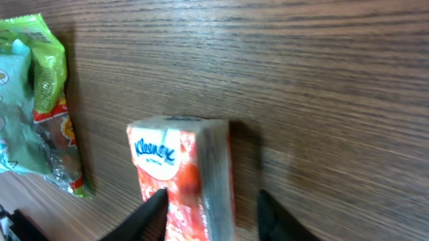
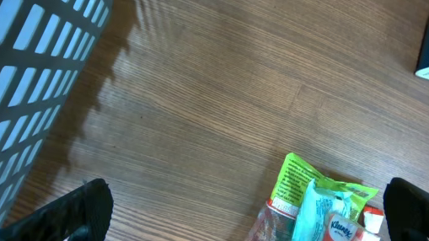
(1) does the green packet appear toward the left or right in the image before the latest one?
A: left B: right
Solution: A
